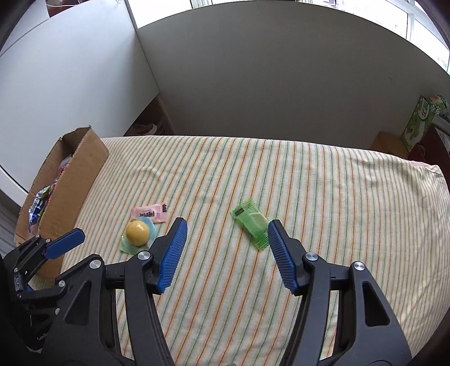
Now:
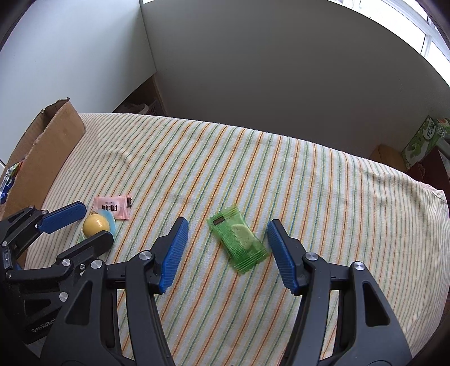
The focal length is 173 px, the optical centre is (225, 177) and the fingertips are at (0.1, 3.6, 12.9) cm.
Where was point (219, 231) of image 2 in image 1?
[241, 219]
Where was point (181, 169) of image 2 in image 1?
[204, 176]
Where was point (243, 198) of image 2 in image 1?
[256, 193]
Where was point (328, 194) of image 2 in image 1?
[323, 182]
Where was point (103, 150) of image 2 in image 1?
[132, 168]
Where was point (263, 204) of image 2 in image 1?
[271, 195]
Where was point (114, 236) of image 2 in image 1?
[154, 236]
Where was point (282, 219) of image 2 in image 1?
[288, 205]
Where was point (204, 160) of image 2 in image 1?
[221, 167]
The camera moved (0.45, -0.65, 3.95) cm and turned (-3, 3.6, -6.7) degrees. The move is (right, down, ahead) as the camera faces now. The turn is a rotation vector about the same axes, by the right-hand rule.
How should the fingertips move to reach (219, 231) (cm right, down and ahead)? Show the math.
Match in image 1: (241, 219)
Lens distortion: small
Without the rotation = (241, 219) rotated by (3, -3.6, 6.7) degrees = (226, 210)
Parallax in y = 210 - 231 = -21 px
Pixels from centre = 210 - 177 = 33 px
Depth = (focal length * move down - pixels from centre * move ahead) / parallax = (173 * (-0.65) - 33 * 3.95) / (-21) = (-112.45 - 130.35) / (-21) = -242.8 / (-21) = 11.6 cm
Right of the camera = (x - centre x) * depth / focal length = (219 - 225) * 11.6 / 173 = -0.4 cm
Down from the camera = (y - centre y) * depth / focal length = (231 - 177) * 11.6 / 173 = 3.6 cm
From the fingertips = (right, down, depth) - fingertips = (-0.4, 3.6, 11.6) - (0.1, 3.6, 12.9) = (-0.5, 0.0, -1.3) cm
Would closing now pinch that exact spot? yes
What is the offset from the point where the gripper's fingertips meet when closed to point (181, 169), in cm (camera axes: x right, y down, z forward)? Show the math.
Match in image 1: (204, 176)
Lens distortion: small
Without the rotation = (204, 176) rotated by (3, -3.6, 6.7) degrees = (194, 164)
Parallax in x = 194 - 181 = 13 px
Pixels from centre = 194 - 225 = -31 px
Depth = (focal length * move right - pixels from centre * move ahead) / parallax = (173 * 0.45 - (-31) * 3.95) / 13 = (77.85 - (-122.45)) / 13 = 200.3 / 13 = 15.4 cm
Right of the camera = (x - centre x) * depth / focal length = (181 - 225) * 15.4 / 173 = -3.9 cm
Down from the camera = (y - centre y) * depth / focal length = (169 - 177) * 15.4 / 173 = -0.7 cm
From the fingertips = (right, down, depth) - fingertips = (-3.9, -0.7, 15.4) - (0.1, 3.6, 12.9) = (-4.0, -4.3, 2.5) cm
Would closing now pinch that exact spot? no
